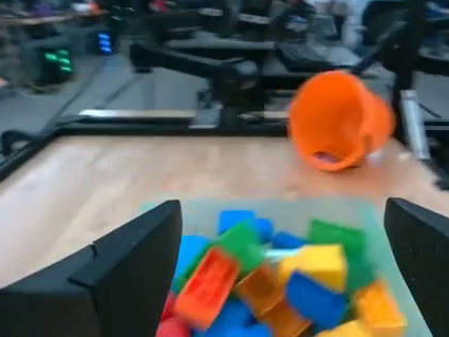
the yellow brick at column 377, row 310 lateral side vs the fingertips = Right
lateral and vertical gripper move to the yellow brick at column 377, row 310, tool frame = 10.1 centimetres right / 17.7 centimetres down
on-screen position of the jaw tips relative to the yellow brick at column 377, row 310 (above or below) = Above
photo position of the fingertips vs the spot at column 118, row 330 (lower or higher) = Higher
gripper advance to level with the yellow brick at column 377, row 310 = 13.6 centimetres
